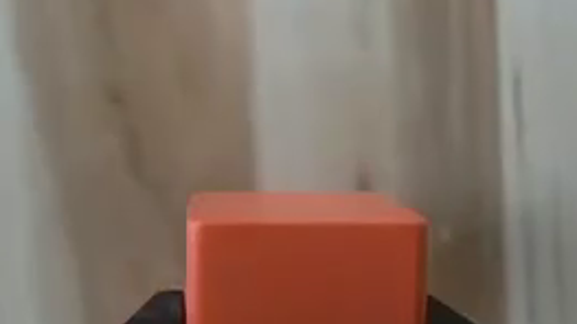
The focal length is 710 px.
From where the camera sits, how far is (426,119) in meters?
0.133

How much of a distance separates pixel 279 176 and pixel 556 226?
0.051 meters

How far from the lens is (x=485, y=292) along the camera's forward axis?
134mm

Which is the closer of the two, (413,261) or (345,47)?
(413,261)

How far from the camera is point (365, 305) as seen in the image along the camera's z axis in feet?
0.304

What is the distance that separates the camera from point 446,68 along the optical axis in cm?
13.3

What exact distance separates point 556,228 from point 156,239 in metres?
0.074

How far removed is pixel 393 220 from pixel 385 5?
0.174ft

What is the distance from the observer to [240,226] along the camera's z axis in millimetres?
91

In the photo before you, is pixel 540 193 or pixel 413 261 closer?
pixel 413 261

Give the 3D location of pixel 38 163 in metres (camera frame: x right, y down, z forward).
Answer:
(-0.047, 0.000, 0.131)

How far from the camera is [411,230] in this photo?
0.304 feet

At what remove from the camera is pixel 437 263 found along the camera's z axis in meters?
0.133

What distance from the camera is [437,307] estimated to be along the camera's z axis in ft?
0.331

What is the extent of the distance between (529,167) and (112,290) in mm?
80

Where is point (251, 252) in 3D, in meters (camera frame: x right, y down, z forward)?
(-0.005, 0.012, 0.091)
